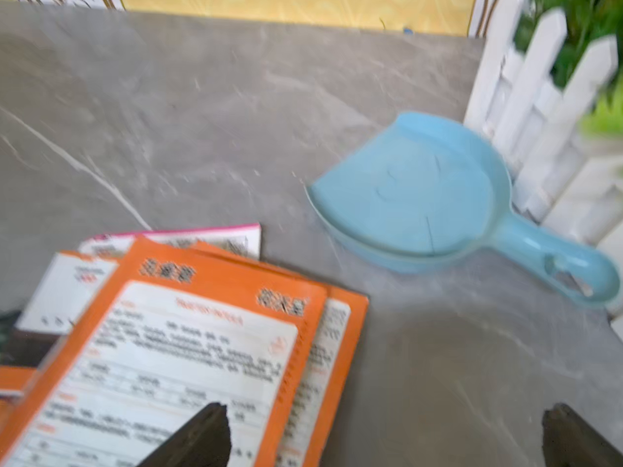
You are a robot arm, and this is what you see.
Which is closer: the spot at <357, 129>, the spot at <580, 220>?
spot at <580, 220>

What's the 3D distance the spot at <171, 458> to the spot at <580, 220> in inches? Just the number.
9.4

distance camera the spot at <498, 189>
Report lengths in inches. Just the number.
9.2

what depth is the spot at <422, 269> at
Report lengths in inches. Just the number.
8.3

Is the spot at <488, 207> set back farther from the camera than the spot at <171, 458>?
Yes.

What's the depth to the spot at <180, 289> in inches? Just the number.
8.0

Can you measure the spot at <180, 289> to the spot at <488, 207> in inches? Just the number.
8.5

